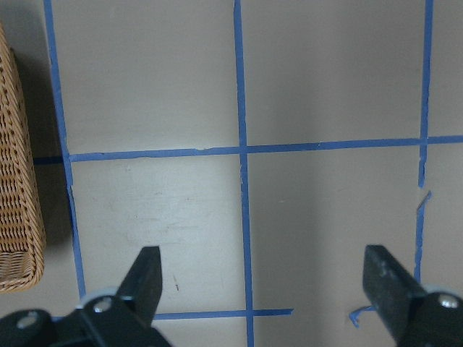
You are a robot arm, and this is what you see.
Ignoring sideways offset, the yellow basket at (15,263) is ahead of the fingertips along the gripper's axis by 9.8 in.
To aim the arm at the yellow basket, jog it 12.0 in to the left and 5.3 in down.
